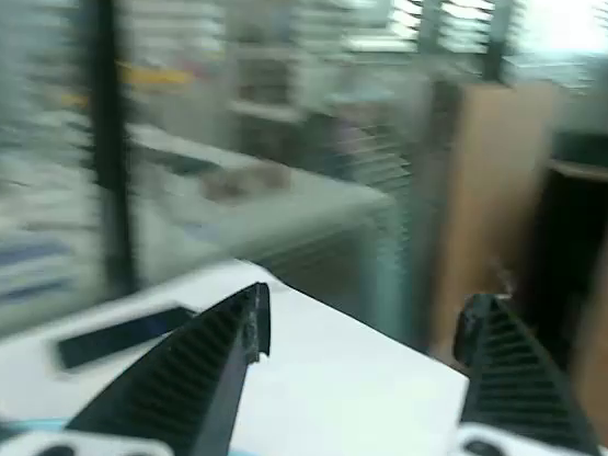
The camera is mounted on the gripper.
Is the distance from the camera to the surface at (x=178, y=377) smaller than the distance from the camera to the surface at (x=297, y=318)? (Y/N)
Y
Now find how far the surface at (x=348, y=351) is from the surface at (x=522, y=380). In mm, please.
510
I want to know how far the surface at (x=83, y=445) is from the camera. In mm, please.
75
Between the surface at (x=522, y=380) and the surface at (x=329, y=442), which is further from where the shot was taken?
surface at (x=329, y=442)
